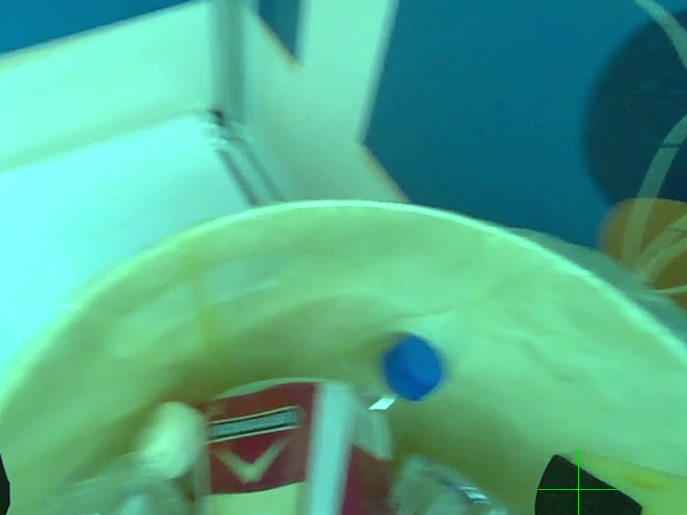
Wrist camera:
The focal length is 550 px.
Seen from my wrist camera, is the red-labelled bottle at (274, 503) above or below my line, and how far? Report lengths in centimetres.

8 down

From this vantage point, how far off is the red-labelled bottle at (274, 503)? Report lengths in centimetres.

18

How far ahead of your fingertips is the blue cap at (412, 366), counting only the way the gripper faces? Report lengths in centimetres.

15

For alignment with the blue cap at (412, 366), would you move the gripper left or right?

right

